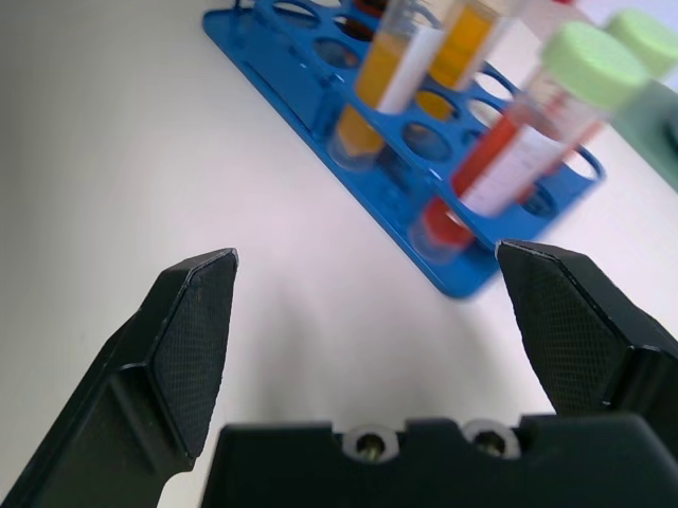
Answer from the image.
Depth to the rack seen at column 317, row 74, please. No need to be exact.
8 in
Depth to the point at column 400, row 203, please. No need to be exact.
9 in
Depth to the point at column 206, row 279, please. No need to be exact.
3 in
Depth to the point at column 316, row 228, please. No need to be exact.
8 in
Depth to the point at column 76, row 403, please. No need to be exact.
2 in
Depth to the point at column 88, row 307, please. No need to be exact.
6 in
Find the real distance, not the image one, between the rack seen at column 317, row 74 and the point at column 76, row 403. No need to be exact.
8 in
